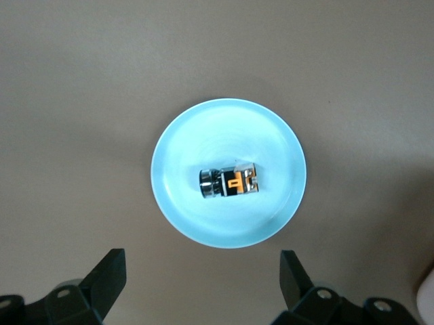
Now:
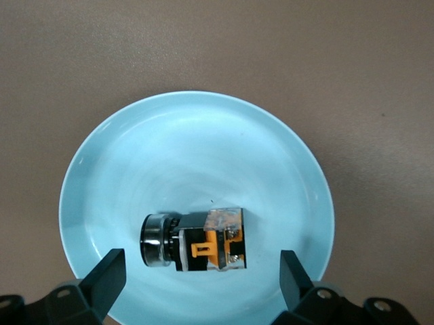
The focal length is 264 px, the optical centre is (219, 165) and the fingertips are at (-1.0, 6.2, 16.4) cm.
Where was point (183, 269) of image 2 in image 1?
[224, 195]
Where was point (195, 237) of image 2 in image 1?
[229, 176]
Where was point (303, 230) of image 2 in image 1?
[290, 172]
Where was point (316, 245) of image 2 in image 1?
[298, 179]
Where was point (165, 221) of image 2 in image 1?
[211, 172]
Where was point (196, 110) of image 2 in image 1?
[224, 108]
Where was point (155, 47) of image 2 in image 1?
[197, 75]
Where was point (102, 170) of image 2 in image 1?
[172, 148]
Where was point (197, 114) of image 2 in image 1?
[225, 111]
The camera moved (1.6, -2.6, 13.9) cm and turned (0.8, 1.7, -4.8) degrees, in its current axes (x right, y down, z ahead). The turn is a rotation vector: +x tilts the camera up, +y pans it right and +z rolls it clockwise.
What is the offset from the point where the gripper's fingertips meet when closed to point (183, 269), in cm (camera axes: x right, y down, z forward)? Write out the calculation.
Same point in image 1: (224, 195)
Lens distortion: small
Without the rotation = (224, 195) rotated by (-0.8, -1.7, 4.8) degrees = (213, 199)
Disparity in y = 199 − 269 = -70 px
Pixels from centre = 199 − 165 = 34 px
Depth = (focal length × move down − pixels from centre × move ahead) ÷ disparity = (264 × (-2.6) − 34 × 13.9) ÷ (-70) = (-686.4 − 472.6) ÷ (-70) = -1159 ÷ (-70) = 16.6 cm
Right of the camera = (x − centre x) × depth ÷ focal length = (183 − 219) × 16.6 ÷ 264 = -2.3 cm
Down from the camera = (y − centre y) × depth ÷ focal length = (269 − 165) × 16.6 ÷ 264 = 6.5 cm
Offset = (right, down, depth) − fingertips = (-2.3, 6.5, 16.6) − (-1.0, 6.2, 16.4) = (-1.3, 0.3, 0.2) cm
Between the fingers? yes
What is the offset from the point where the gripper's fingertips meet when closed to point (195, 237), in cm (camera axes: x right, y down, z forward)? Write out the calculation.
Same point in image 1: (229, 176)
Lens distortion: small
Without the rotation = (229, 176) rotated by (-0.8, -1.7, 4.8) degrees = (220, 180)
Disparity in y = 180 − 237 = -57 px
Pixels from centre = 180 − 165 = 15 px
Depth = (focal length × move down − pixels from centre × move ahead) ÷ disparity = (264 × (-2.6) − 15 × 13.9) ÷ (-57) = (-686.4 − 208.5) ÷ (-57) = -894.9 ÷ (-57) = 15.7 cm
Right of the camera = (x − centre x) × depth ÷ focal length = (195 − 219) × 15.7 ÷ 264 = -1.4 cm
Down from the camera = (y − centre y) × depth ÷ focal length = (237 − 165) × 15.7 ÷ 264 = 4.3 cm
Offset = (right, down, depth) − fingertips = (-1.4, 4.3, 15.7) − (-1.0, 6.2, 16.4) = (-0.4, -1.9, -0.7) cm
Between the fingers? no
